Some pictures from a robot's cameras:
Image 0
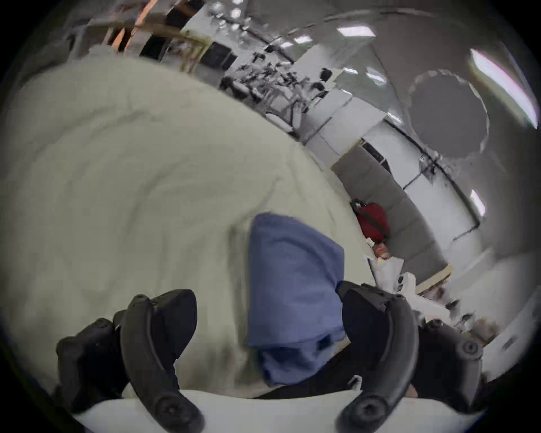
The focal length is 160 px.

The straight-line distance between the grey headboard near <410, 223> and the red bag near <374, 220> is 24 cm.
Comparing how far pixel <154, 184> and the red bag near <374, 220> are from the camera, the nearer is pixel <154, 184>.
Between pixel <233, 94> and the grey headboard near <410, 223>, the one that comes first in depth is the grey headboard near <410, 223>.
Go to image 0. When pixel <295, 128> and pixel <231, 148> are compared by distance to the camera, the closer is pixel <231, 148>.
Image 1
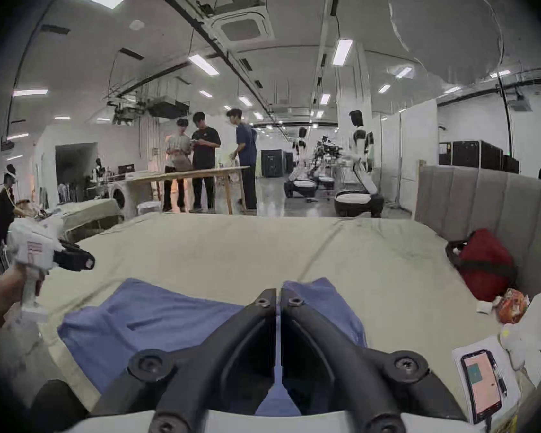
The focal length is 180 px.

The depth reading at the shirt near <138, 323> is 30 cm.
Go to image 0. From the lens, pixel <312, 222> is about 40 cm away.
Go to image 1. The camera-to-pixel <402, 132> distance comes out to 239 cm.
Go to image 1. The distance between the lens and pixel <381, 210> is 221 cm.
